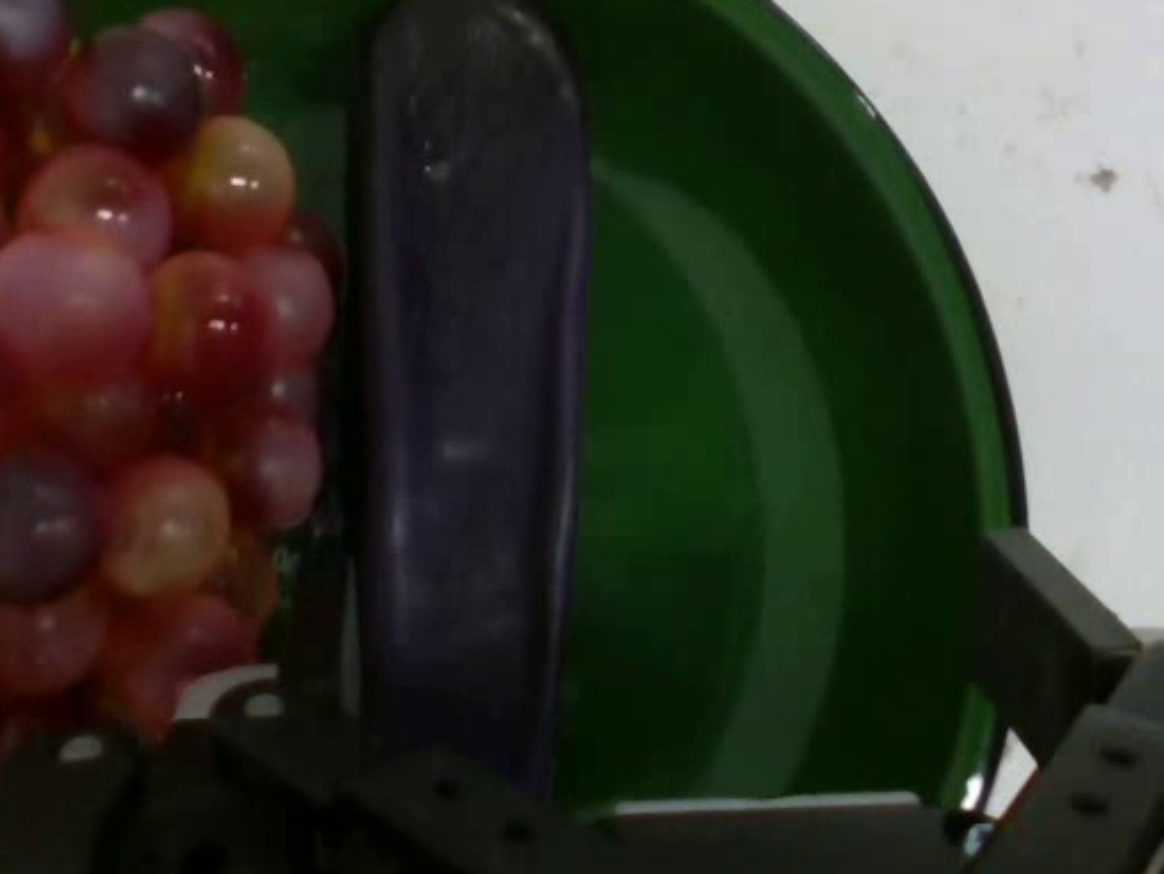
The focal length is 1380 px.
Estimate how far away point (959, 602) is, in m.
0.220
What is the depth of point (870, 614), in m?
0.232
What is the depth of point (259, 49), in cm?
23.1
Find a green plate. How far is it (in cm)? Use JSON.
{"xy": [776, 449], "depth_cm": 24.1}
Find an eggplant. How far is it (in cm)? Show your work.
Pixel: (467, 401)
Edge pixels: (359, 378), (580, 385)
Size in pixels = sqrt((580 - 359)**2 + (385 - 378)**2) = 221 px
Real size ~ 3.4 cm
Depth = focal length * real size / size in pixels = 1380 * 3.4 / 221 = 21.2 cm
